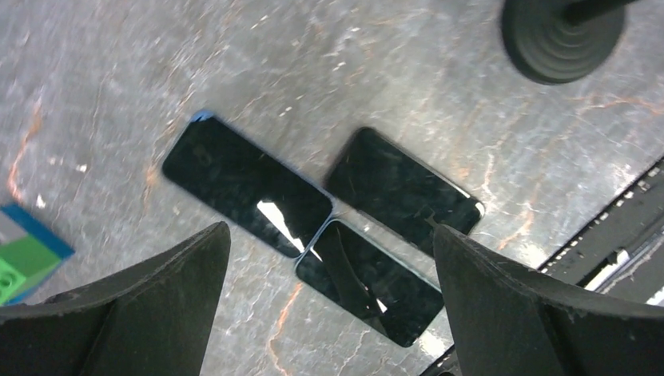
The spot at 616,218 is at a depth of 0.35 metres.
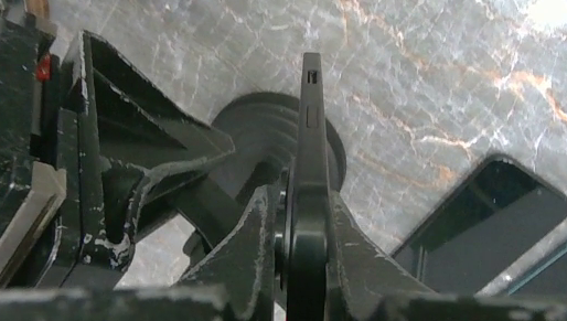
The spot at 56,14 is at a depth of 0.38 metres.
